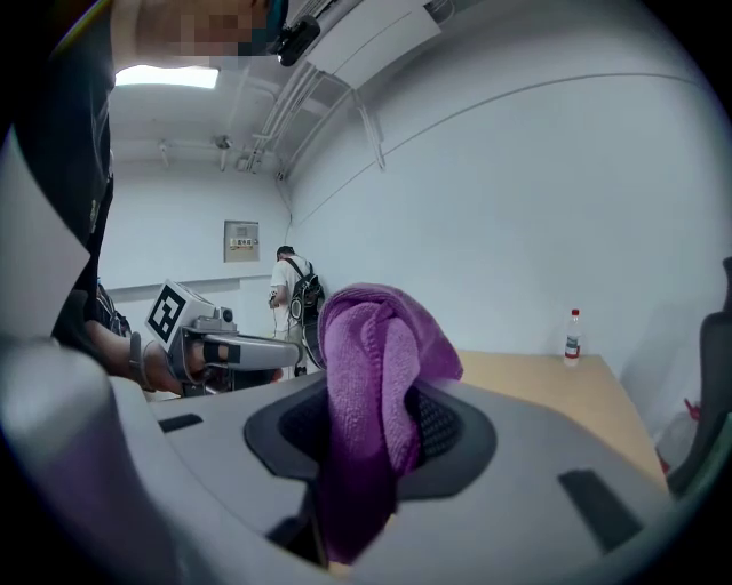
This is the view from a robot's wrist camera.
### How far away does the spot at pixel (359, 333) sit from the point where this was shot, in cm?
9.7 centimeters

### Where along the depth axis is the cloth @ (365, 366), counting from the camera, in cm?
8.4 centimeters

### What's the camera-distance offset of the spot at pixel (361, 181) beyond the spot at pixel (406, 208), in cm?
25.9 centimeters

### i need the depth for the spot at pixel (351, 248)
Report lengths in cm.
148.6 centimeters

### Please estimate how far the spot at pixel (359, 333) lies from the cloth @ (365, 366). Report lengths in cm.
2.0 centimeters

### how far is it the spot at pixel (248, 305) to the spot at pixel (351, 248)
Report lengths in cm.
161.6 centimeters

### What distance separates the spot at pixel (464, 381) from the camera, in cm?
59.0 centimeters

